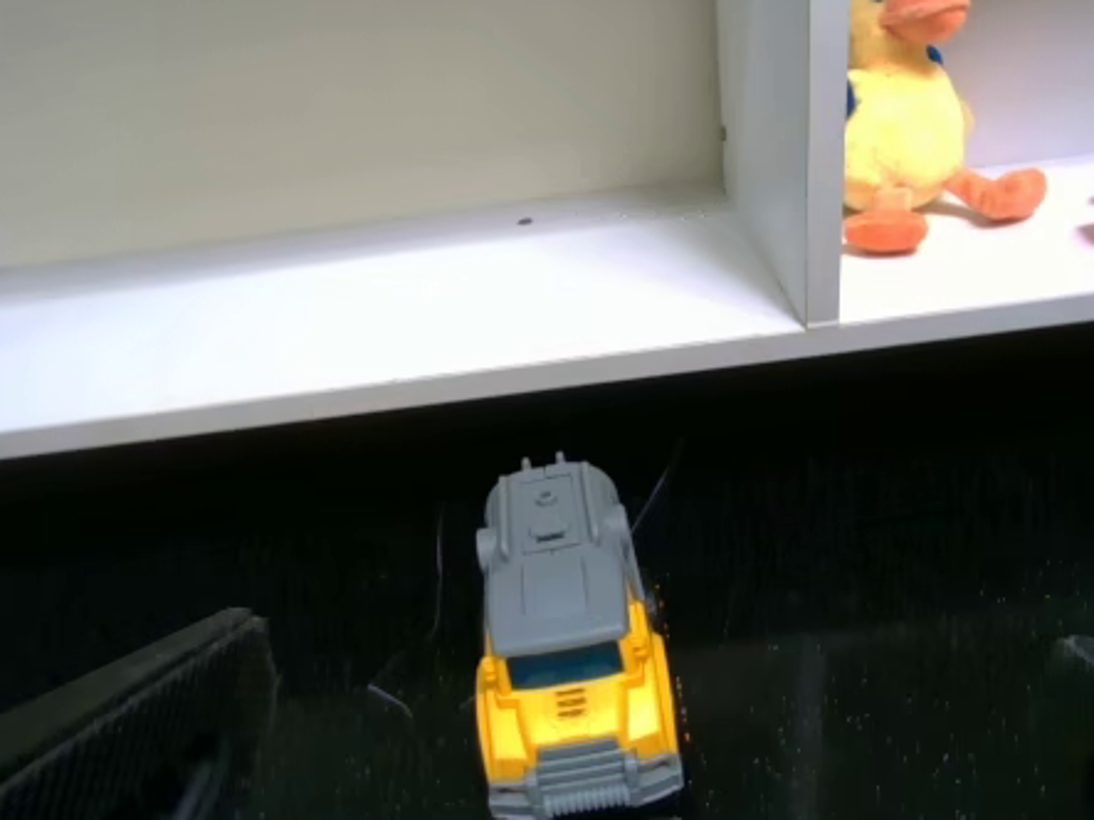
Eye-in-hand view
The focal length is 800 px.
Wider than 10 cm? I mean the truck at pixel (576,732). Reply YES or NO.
NO.
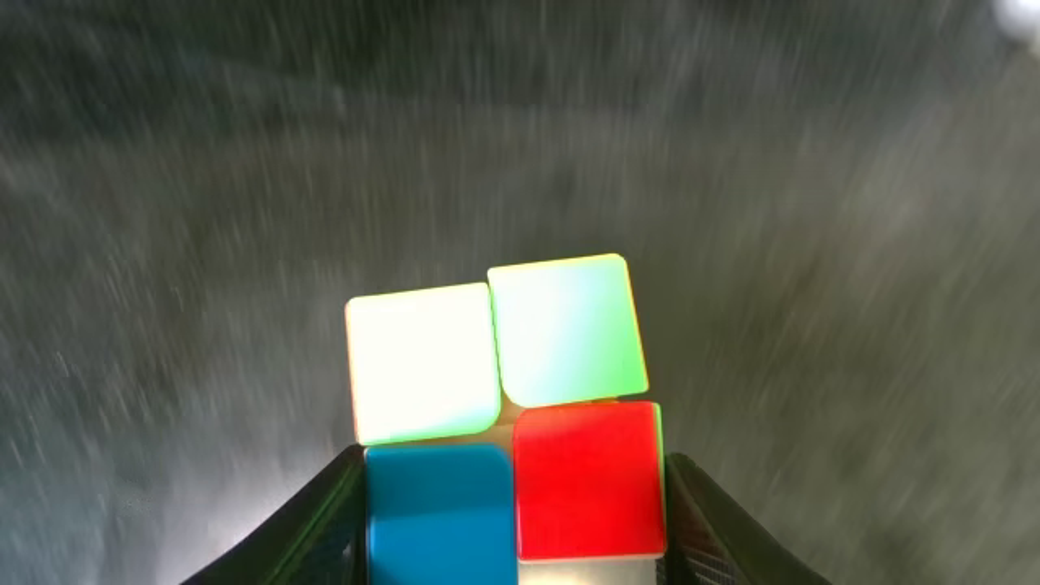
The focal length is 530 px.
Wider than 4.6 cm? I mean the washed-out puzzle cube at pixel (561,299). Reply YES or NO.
NO.
